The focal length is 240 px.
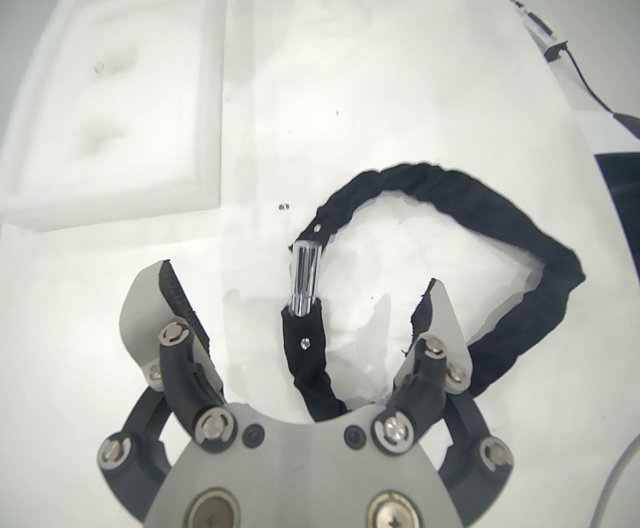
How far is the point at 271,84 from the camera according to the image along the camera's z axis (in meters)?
0.232

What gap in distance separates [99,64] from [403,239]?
348 millimetres

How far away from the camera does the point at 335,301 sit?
185mm

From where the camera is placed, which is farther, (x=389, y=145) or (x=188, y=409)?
(x=389, y=145)

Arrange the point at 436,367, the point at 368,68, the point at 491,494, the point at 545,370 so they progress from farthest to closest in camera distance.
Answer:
the point at 368,68 > the point at 545,370 > the point at 436,367 > the point at 491,494

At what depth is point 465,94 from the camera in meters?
0.214

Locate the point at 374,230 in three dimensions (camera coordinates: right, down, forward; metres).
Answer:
(0.055, -0.030, 0.195)

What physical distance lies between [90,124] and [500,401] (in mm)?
411

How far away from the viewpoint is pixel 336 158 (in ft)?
0.690

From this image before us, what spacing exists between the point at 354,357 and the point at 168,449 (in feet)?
0.512

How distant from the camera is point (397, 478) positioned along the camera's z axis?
0.167 feet

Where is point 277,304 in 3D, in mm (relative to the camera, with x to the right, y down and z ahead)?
(-23, 29, 188)

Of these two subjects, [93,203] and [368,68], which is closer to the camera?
[93,203]

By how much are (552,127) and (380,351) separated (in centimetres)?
26.1

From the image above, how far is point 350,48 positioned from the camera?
235 millimetres

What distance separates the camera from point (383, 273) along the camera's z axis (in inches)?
7.36

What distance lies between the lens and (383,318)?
180 mm

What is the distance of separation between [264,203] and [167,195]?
0.075 metres

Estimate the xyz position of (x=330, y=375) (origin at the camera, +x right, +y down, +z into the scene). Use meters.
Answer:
(0.018, 0.079, 0.175)

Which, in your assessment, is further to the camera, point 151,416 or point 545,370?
point 545,370

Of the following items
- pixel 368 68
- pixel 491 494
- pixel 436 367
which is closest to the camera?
pixel 491 494

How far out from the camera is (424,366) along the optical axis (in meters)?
0.075

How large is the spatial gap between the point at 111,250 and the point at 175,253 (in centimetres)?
6.2
